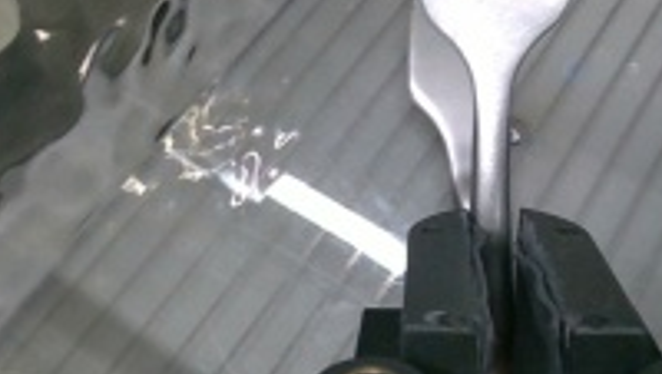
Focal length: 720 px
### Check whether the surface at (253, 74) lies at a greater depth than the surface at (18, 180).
yes

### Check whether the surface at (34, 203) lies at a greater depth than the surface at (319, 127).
no

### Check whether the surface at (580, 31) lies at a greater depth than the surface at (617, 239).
yes

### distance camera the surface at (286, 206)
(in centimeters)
~18.0 cm

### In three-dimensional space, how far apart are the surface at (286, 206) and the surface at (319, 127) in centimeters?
~2.3 cm

